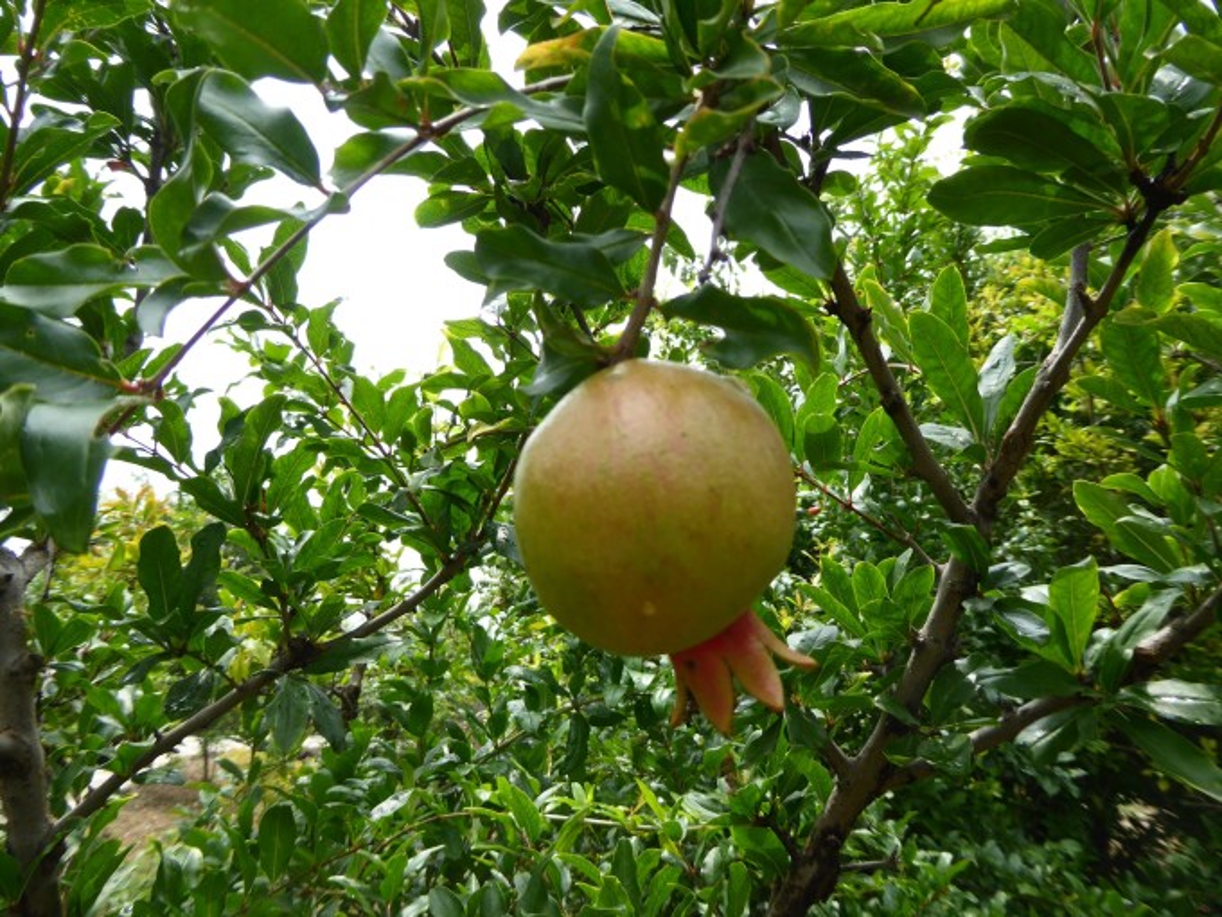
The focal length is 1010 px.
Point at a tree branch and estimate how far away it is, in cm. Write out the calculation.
Position in the image: (320, 216)
Edge pixels: (119, 421), (565, 76)
Apparent size = √((565 − 119)² + (421 − 76)²) = 564 px
Physical size ≈ 14.7 cm
Distance = focal length × physical size / apparent size = 1010 × 14.7 / 564 = 26.3 cm
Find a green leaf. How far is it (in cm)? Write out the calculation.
Position in the image: (624, 130)
Edge pixels: (599, 40), (649, 211)
Apparent size = √((649 − 599)² + (211 − 40)²) = 178 px
Physical size ≈ 4.4 cm
Distance = focal length × physical size / apparent size = 1010 × 4.4 / 178 = 25.0 cm
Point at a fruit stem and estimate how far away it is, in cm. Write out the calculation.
Position in the image: (649, 270)
Edge pixels: (620, 362), (681, 157)
Apparent size = √((681 − 620)² + (362 − 157)²) = 214 px
Physical size ≈ 5.3 cm
Distance = focal length × physical size / apparent size = 1010 × 5.3 / 214 = 25.0 cm
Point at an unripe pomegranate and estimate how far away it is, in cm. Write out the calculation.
Position in the image: (662, 525)
Edge pixels: (604, 371), (726, 730)
Apparent size = √((726 − 604)² + (730 − 371)²) = 379 px
Physical size ≈ 8.5 cm
Distance = focal length × physical size / apparent size = 1010 × 8.5 / 379 = 22.7 cm
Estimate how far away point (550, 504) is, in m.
0.23
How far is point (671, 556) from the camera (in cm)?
21.9
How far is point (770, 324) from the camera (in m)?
0.27
